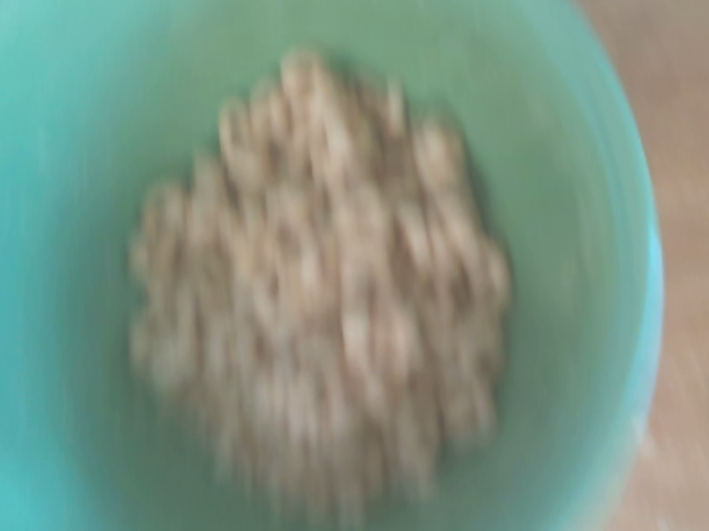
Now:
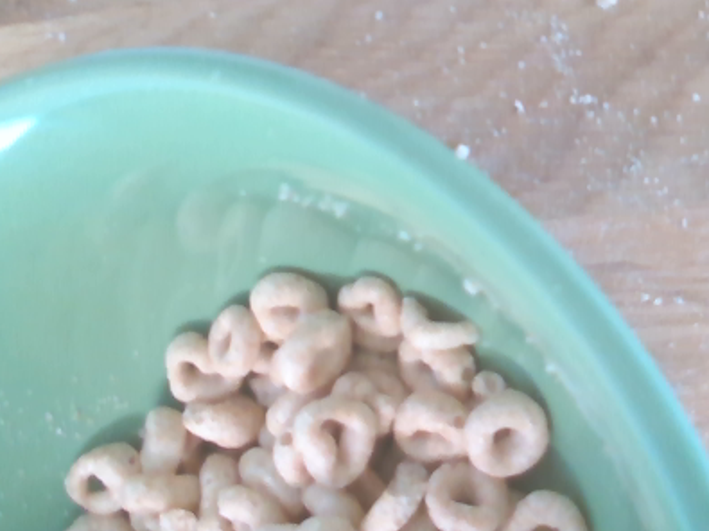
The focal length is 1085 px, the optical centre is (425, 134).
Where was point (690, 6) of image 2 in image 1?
out of view
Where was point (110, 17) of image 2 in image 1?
out of view
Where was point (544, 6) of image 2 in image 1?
out of view
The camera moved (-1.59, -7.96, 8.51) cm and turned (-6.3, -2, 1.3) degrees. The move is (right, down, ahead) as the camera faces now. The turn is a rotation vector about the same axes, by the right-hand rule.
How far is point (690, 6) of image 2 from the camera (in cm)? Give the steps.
Match in image 1: out of view, so can't triangulate
Depth ~ 19.1 cm
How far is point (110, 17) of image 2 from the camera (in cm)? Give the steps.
Match in image 1: out of view, so can't triangulate
Depth ~ 19.8 cm
